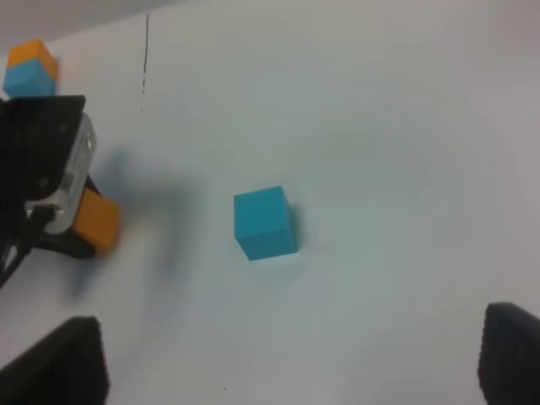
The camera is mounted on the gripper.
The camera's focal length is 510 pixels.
Suppose someone at the camera is told the orange block at (x=96, y=223) is leftward of the cyan-blue block at (x=265, y=232). Were they told the truth? Format: JSON -> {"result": "yes"}
To widen the gap between the cyan-blue block at (x=265, y=232) and the orange block at (x=96, y=223) by nudging only the orange block at (x=96, y=223), which side of the orange block at (x=96, y=223) do you touch, left or right, in the camera's view? Format: JSON -> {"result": "right"}
